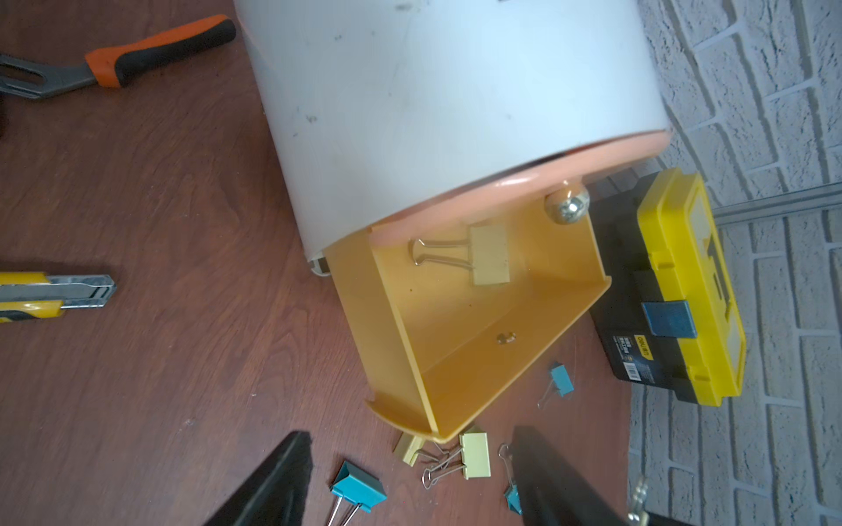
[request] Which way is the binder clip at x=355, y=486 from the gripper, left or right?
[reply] left
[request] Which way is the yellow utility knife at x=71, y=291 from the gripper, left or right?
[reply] left
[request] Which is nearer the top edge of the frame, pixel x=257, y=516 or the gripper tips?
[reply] the gripper tips
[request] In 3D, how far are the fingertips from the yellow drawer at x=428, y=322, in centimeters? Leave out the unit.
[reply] 14.1
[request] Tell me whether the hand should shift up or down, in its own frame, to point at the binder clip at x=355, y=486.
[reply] down
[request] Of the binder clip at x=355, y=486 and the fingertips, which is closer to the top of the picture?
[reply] the fingertips
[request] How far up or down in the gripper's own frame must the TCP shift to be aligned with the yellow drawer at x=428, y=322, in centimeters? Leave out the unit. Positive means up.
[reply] -5.4
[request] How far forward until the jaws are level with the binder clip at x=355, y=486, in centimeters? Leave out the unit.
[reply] 10.0
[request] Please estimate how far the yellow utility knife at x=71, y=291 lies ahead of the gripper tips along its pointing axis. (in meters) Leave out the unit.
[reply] 0.101
